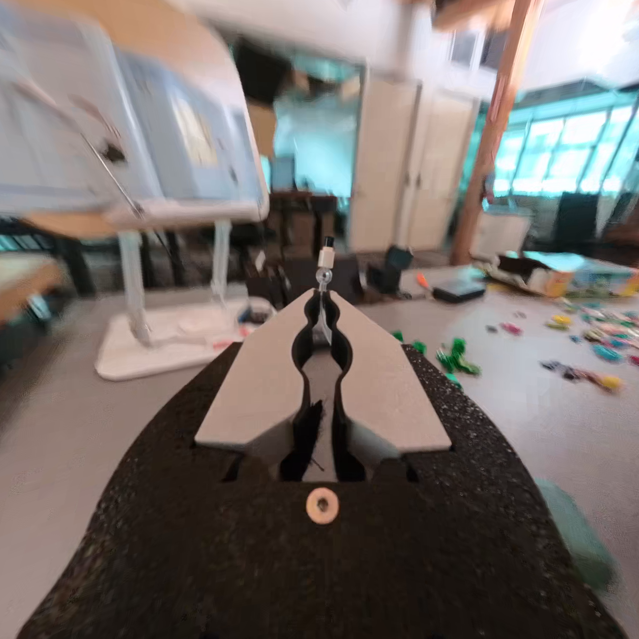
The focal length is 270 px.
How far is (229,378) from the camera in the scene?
8.1 centimetres

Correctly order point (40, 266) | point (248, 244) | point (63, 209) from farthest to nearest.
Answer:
point (248, 244) > point (40, 266) > point (63, 209)

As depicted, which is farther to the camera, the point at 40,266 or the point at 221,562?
the point at 40,266

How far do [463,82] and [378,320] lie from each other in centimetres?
553.0

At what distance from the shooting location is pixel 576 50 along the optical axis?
338.4 centimetres

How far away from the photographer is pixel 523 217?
3992mm

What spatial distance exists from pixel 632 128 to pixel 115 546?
6.961m

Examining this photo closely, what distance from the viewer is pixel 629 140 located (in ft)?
13.708

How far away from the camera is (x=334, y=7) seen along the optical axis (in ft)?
10.038

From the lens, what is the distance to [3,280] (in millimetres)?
304

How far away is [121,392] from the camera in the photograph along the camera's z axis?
26.0 cm

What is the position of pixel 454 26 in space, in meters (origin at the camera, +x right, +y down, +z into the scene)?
(1.719, -3.723, 3.406)

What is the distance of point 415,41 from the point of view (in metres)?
3.559

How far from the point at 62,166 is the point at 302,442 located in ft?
0.883

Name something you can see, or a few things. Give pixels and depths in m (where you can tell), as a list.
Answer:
- grey table [519,414]: 0.268 m
- open box [553,274]: 0.604 m
- thin clear lego stem [325,277]

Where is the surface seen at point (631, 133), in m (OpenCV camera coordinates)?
(4.815, -2.865, 4.133)

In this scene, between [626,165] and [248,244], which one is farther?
[626,165]

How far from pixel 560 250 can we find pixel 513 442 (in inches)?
95.32
